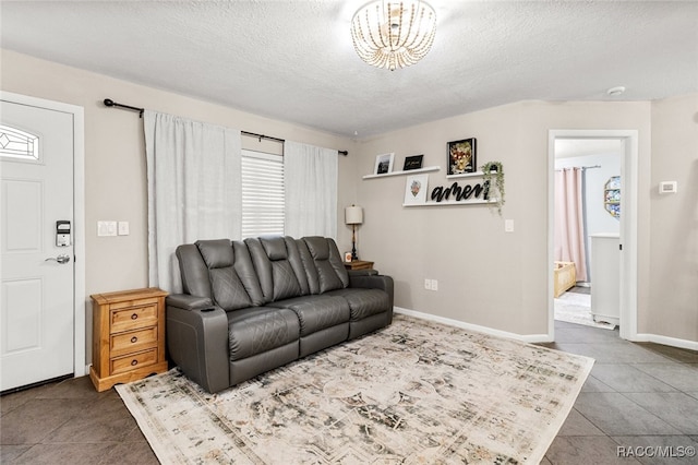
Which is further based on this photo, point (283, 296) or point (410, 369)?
point (283, 296)

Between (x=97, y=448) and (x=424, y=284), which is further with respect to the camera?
(x=424, y=284)

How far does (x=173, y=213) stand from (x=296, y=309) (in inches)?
59.0

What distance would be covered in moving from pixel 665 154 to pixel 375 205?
126 inches

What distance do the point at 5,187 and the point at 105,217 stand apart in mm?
615

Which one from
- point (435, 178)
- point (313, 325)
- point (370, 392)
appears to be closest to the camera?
point (370, 392)

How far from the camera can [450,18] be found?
1955 millimetres

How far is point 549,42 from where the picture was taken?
7.29 ft

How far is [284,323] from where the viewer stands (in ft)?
8.52

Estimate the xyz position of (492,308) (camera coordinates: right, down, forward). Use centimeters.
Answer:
(161, 85, 359)

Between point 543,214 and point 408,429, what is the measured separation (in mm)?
2649

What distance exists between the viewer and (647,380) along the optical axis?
8.24 feet

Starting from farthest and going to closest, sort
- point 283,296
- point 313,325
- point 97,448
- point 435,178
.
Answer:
point 435,178 > point 283,296 > point 313,325 > point 97,448

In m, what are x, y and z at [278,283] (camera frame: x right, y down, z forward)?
(-0.74, 0.53, 3.35)

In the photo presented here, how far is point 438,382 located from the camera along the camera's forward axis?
8.02 ft

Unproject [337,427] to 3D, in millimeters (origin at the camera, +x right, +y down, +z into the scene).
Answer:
(-69, 1165, 1915)

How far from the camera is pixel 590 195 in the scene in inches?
249

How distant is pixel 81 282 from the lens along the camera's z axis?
262cm

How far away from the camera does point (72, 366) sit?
2.59m

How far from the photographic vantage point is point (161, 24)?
204 centimetres

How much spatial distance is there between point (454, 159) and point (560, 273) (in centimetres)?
314

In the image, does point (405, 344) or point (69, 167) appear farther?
point (405, 344)

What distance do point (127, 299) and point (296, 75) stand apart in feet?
7.45
